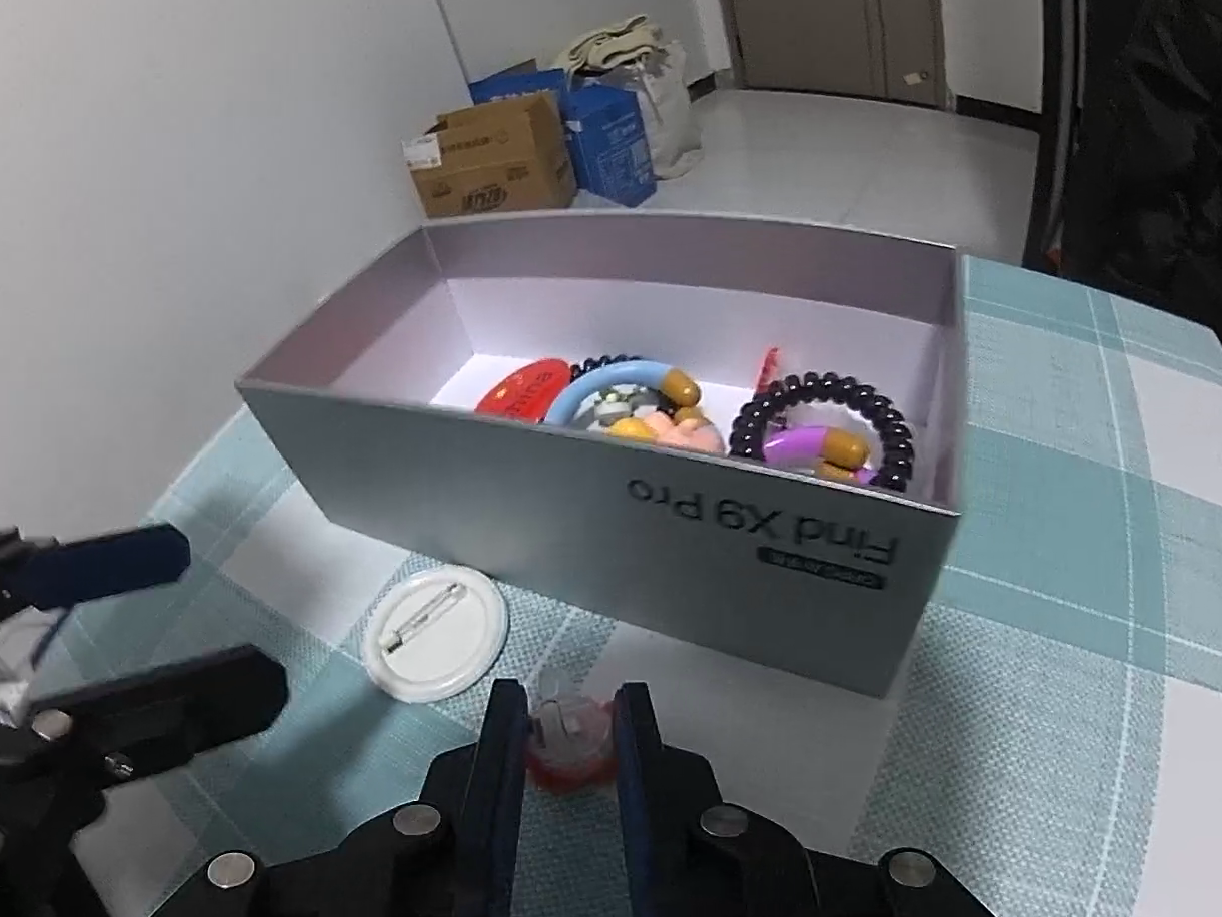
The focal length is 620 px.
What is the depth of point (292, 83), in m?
0.76
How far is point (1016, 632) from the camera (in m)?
0.12
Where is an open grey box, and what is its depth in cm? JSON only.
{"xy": [605, 537], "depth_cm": 12.4}
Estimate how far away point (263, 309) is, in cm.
90.9
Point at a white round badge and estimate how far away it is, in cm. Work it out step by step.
Position in the image: (432, 639)
Edges: (369, 673), (503, 595)
Apparent size = √((503 - 369)² + (673 - 595)²) = 155 px
Real size ≈ 4.2 cm
Depth = focal length × real size / apparent size = 620 × 4.2 / 155 = 16.8 cm
